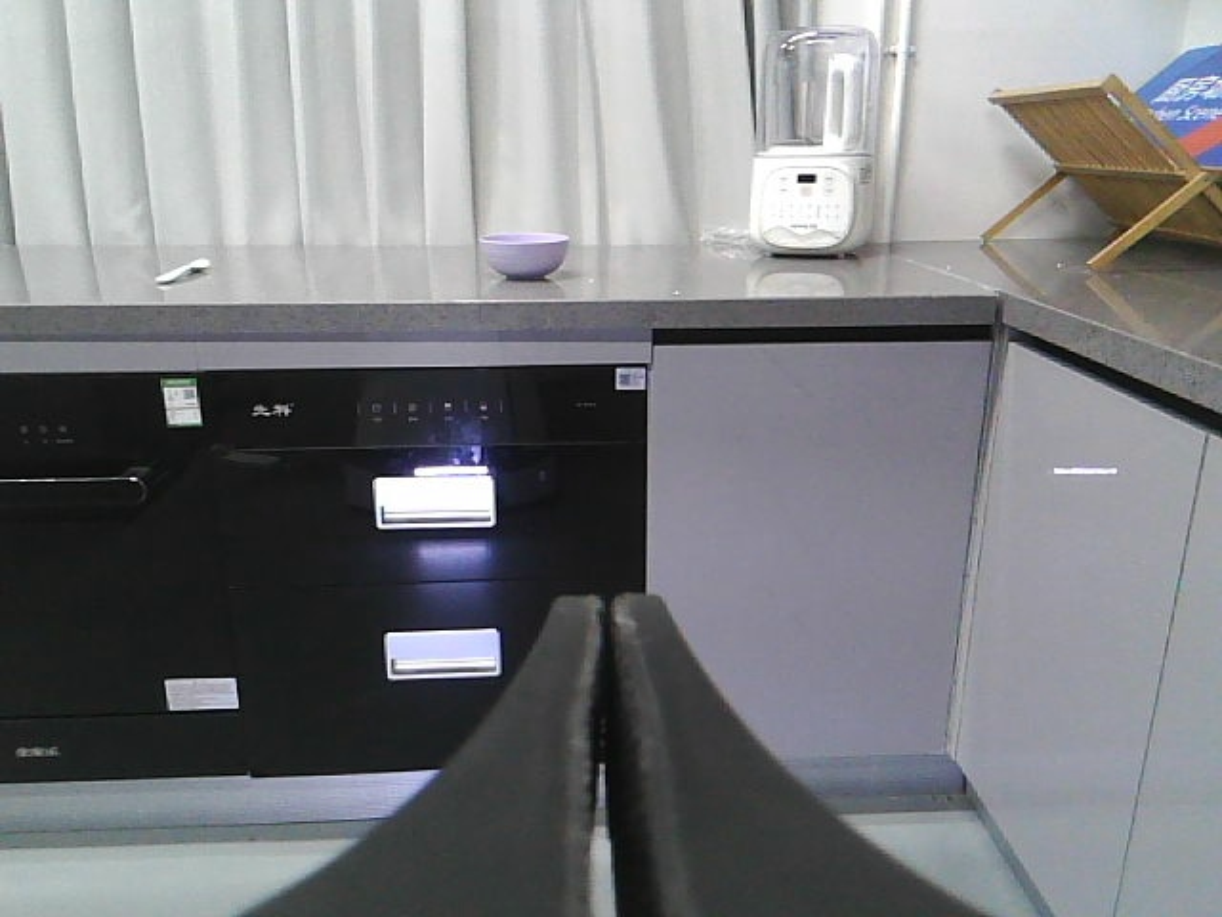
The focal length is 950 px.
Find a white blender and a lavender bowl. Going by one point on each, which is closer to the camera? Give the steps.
White blender: pixel (818, 142), depth ≈ 163.0 cm
Lavender bowl: pixel (526, 251), depth ≈ 134.7 cm
Compare the depths: 134.7 < 163.0
Closer: lavender bowl
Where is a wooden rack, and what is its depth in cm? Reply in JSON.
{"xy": [1106, 161], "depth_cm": 157.2}
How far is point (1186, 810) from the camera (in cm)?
89.4
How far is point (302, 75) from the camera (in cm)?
160.2
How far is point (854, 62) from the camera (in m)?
1.53
